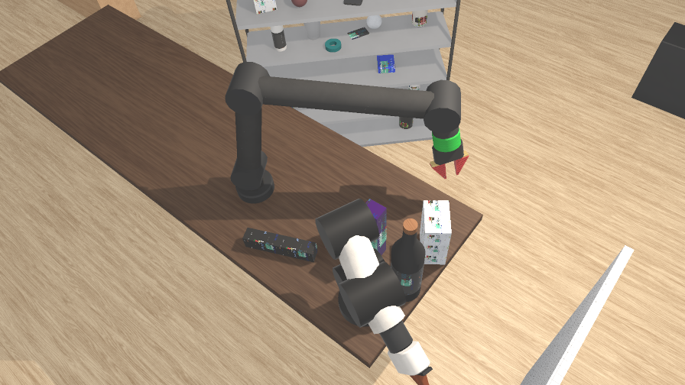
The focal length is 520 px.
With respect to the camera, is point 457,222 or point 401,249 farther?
point 457,222

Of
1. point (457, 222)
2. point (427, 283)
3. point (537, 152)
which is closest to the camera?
point (427, 283)

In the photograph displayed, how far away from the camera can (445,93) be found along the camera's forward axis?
3.815 ft

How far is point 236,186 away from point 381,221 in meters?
0.45

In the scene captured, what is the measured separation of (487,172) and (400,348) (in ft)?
5.52

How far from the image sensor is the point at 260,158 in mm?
1386

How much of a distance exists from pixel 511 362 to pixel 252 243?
121.3 centimetres

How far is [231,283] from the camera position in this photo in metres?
2.28

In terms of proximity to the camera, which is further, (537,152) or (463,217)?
(537,152)

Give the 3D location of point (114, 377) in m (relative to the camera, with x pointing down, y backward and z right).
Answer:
(0.742, -2.064, -0.913)

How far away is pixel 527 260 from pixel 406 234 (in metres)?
1.37

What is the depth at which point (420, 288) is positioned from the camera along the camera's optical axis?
1265mm

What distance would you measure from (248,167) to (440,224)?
528 mm

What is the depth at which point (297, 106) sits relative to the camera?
3.868 ft

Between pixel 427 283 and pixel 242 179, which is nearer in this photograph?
pixel 427 283

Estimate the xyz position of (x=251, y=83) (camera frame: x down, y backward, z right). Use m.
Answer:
(-0.241, -1.140, -0.200)

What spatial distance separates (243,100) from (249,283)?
1.29 m

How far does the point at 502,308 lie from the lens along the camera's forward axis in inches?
83.83

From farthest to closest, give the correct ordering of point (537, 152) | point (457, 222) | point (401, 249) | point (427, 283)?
point (537, 152)
point (457, 222)
point (427, 283)
point (401, 249)

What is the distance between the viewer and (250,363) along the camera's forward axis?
2061 mm

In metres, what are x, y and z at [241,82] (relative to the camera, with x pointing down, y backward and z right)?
(-0.241, -1.135, -0.223)

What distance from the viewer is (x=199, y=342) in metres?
2.13

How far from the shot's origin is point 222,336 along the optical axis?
2135mm
